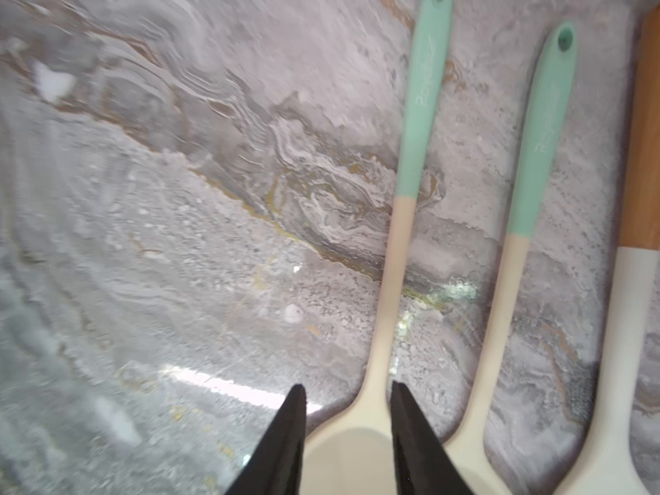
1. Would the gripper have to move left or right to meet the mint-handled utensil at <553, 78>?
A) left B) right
B) right
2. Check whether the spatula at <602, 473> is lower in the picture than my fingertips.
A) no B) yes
B) yes
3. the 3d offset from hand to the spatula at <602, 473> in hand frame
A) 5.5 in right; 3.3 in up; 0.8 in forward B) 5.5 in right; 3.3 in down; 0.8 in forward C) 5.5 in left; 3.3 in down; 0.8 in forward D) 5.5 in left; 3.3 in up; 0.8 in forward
B) 5.5 in right; 3.3 in down; 0.8 in forward
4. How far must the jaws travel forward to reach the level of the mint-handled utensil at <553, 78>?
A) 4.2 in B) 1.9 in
A) 4.2 in
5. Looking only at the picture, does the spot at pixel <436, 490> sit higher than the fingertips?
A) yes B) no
B) no
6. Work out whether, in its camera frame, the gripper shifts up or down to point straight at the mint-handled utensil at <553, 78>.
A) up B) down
A) up
